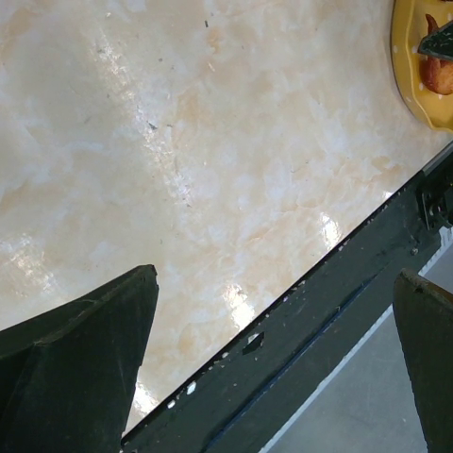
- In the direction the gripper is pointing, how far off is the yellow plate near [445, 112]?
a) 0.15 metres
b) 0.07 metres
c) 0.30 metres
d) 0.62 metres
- c
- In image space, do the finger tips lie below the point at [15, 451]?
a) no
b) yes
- a
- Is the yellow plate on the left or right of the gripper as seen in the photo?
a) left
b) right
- b
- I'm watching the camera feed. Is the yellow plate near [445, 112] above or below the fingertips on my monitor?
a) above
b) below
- a
